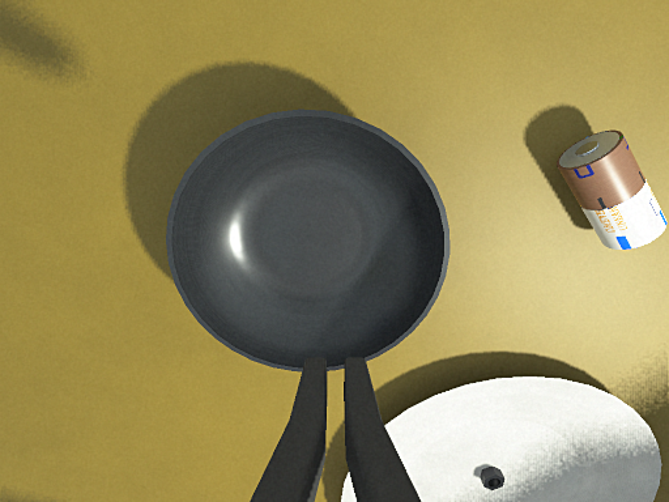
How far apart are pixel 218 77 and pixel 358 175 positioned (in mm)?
94

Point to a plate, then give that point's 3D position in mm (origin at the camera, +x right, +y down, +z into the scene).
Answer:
(525, 445), at (155, 157, 316)

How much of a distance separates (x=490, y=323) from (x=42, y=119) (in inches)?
12.12

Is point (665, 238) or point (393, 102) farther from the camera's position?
point (665, 238)

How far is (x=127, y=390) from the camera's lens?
0.970 feet

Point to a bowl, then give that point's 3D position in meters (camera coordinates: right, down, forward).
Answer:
(307,239), at (-0.017, -0.007, 0.246)

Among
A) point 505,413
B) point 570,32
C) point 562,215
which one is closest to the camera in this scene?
point 570,32

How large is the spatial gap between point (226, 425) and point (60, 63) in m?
0.267

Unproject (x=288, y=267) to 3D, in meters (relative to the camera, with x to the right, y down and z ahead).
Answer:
(-0.030, 0.011, 0.254)

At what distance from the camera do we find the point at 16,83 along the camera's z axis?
21.4cm

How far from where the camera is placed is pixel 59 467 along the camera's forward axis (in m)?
0.326

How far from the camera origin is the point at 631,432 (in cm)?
29.5

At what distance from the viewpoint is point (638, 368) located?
11.51 inches

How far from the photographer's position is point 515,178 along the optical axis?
0.237 meters

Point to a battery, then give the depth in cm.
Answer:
(612, 190), 20.7 cm

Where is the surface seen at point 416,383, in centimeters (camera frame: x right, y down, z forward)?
(6.2, 10.0, 29.6)

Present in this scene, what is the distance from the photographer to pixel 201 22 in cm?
20.4

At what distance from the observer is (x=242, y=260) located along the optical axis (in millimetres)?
248

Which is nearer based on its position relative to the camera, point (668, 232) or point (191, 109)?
point (191, 109)

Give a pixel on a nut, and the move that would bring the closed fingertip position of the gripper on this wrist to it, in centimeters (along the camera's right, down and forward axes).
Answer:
(491, 477), offset (12.8, 15.0, 21.4)

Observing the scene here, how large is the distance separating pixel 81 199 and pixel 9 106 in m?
0.060
